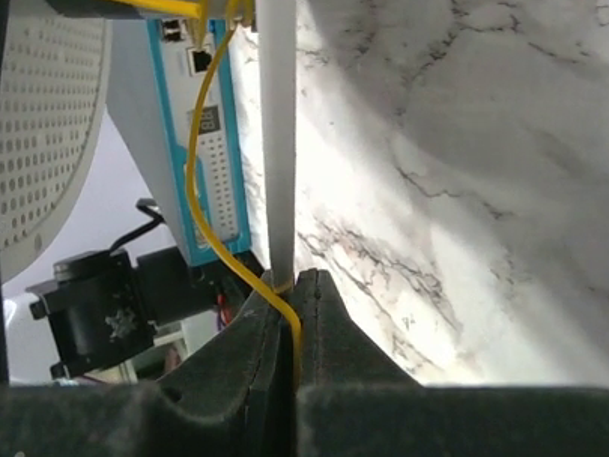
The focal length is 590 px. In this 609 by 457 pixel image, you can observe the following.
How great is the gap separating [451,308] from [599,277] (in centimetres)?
6.6

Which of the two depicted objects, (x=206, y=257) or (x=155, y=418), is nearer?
(x=155, y=418)

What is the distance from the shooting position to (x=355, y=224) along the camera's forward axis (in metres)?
0.241

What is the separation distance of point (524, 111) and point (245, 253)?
0.296 m

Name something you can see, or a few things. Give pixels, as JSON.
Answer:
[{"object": "thin yellow cord", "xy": [193, 158]}]

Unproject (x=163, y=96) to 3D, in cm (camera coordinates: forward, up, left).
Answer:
(32.5, 7.3, 7.8)

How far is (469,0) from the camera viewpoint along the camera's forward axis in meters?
0.141

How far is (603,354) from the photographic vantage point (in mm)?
135

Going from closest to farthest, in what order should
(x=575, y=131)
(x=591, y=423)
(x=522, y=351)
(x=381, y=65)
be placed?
(x=591, y=423) < (x=575, y=131) < (x=522, y=351) < (x=381, y=65)

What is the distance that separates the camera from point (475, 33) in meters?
0.142

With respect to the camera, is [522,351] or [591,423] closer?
[591,423]

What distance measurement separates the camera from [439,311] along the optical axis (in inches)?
7.86

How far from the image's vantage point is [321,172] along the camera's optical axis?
257 mm

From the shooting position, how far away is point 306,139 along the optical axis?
0.263m

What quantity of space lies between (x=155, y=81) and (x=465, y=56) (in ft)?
0.705

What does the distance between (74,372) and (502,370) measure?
0.354m

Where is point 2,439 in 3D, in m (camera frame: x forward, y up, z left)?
(0.033, -0.011, 0.016)

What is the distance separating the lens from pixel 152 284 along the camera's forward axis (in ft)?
1.574
